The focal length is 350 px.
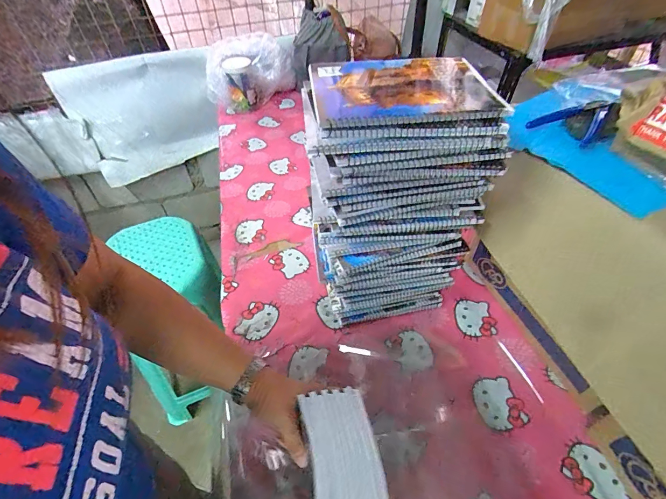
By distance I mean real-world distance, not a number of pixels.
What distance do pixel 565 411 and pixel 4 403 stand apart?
2.135 feet

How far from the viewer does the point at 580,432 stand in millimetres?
509

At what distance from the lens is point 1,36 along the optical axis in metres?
1.123

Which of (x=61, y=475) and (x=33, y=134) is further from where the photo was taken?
(x=33, y=134)

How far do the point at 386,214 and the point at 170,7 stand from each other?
1.206 m

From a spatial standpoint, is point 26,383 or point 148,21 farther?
point 148,21

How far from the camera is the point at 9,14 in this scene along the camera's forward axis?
3.614 feet

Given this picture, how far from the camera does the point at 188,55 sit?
1250 mm

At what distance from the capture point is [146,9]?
1172 millimetres

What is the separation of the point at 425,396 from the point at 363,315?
0.166 meters

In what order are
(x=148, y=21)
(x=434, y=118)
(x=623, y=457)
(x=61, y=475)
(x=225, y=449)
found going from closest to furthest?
(x=61, y=475)
(x=434, y=118)
(x=623, y=457)
(x=225, y=449)
(x=148, y=21)

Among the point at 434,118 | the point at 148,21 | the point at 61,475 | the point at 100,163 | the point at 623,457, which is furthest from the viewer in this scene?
the point at 100,163

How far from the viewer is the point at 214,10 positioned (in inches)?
48.20

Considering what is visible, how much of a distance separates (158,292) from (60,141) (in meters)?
1.266

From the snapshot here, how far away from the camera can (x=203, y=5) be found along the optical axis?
1215 mm

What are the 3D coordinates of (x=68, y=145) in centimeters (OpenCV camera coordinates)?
(-99.0, -38.7, 129.3)

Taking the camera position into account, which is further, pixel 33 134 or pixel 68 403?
pixel 33 134

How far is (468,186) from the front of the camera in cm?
44.0

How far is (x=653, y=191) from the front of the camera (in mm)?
413

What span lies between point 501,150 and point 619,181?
176 millimetres

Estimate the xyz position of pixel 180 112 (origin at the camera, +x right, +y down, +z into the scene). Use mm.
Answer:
(-580, -520, 1322)

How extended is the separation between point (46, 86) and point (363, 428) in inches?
60.41

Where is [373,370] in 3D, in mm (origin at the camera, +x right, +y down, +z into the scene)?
(68, 204, 589)
